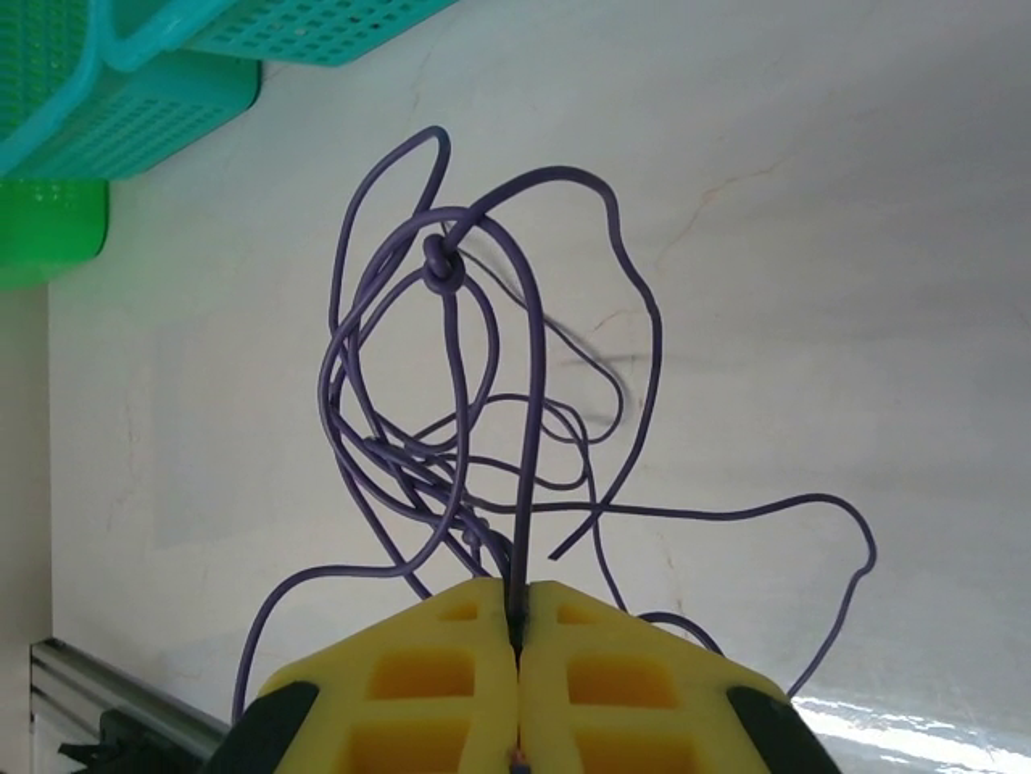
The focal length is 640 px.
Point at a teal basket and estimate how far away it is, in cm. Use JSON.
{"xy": [292, 31], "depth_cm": 28.4}
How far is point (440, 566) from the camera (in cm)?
29.3
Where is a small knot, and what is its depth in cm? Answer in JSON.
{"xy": [445, 266], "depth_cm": 10.3}
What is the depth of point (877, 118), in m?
0.185
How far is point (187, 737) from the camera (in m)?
0.435
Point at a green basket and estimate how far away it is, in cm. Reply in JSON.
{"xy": [52, 221], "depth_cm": 50.2}
